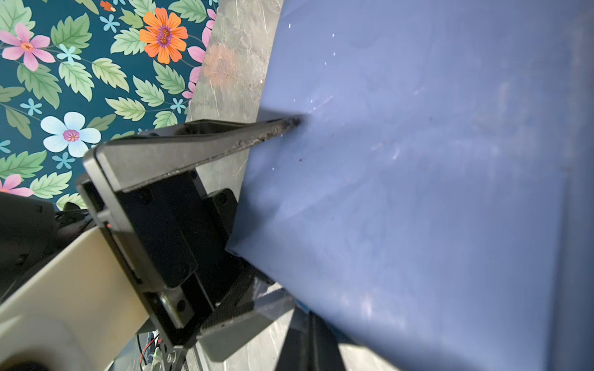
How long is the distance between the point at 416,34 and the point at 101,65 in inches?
25.69

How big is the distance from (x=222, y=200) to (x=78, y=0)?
0.576m

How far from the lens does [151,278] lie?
123 millimetres

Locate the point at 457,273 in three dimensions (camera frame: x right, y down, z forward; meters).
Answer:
(0.035, 0.018, 0.052)

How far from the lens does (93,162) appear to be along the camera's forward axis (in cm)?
10.7

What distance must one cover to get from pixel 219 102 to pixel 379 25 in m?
0.372

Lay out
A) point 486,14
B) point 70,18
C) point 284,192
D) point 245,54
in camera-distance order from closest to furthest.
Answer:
1. point 486,14
2. point 284,192
3. point 245,54
4. point 70,18

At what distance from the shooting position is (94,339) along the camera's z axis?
10.6 cm

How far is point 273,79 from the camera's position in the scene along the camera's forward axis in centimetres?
13.1

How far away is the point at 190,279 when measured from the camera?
5.71 inches

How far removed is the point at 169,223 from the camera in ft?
0.424

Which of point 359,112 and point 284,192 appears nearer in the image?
point 359,112

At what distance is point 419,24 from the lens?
0.223 ft

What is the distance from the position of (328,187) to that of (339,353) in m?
0.047

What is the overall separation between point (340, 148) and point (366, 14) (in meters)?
0.049

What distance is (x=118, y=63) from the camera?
52.1cm

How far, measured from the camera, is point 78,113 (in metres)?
0.517

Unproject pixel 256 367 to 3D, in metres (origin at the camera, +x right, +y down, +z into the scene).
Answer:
(-0.036, 0.152, 0.226)

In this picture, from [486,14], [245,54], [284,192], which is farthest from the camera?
[245,54]

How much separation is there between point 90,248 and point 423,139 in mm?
144

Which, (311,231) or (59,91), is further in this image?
(59,91)

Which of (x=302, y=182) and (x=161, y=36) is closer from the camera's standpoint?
(x=302, y=182)

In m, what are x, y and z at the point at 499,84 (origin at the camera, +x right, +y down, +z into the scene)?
(0.045, -0.021, 0.050)
